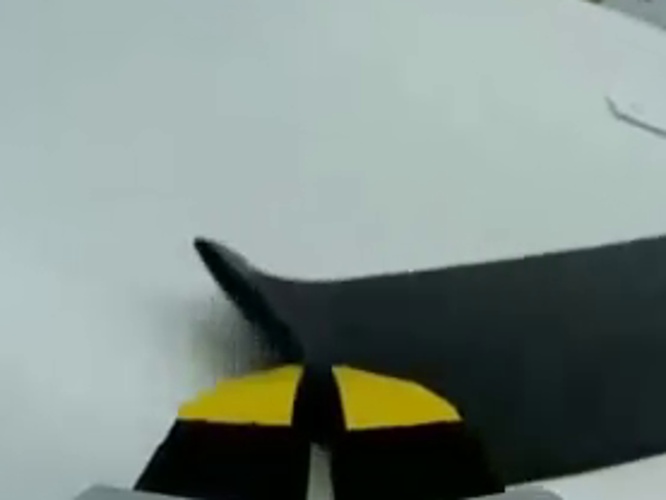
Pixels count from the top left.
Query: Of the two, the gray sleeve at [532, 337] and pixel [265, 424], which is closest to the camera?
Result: pixel [265, 424]
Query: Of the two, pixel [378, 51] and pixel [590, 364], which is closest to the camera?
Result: pixel [590, 364]
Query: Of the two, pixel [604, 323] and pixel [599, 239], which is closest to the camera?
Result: pixel [604, 323]
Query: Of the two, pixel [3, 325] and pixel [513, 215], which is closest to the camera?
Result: pixel [3, 325]
